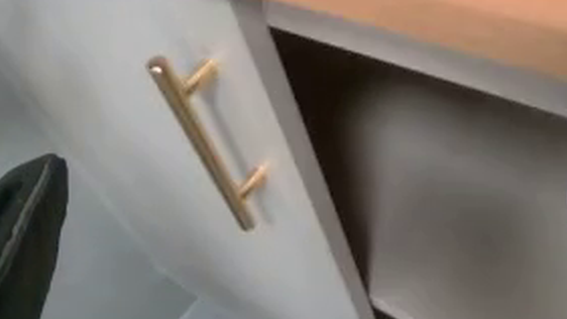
(1) What depth would a depth sensor at the camera report for the spot at (x=17, y=261)? Measure in millimeters.
Solution: roughly 93 mm
(2) What depth would a depth sensor at the camera report for the spot at (x=220, y=101)? Measure in millimeters.
Solution: roughly 379 mm
(3) What depth would a depth sensor at the camera report for the spot at (x=275, y=116)? Measure in millimeters.
Solution: roughly 355 mm
(4) What depth would a depth sensor at the camera report for the spot at (x=301, y=301)? Measure in millimeters.
Solution: roughly 595 mm
